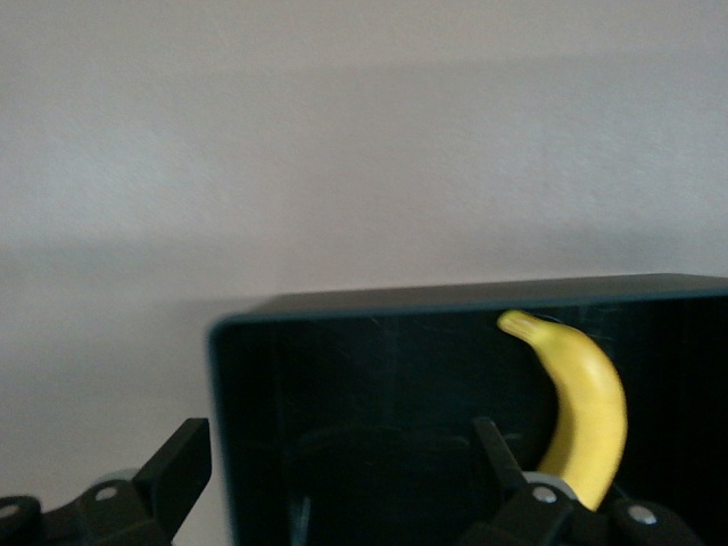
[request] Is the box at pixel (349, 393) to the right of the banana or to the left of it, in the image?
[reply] left
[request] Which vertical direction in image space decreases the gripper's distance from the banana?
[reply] down
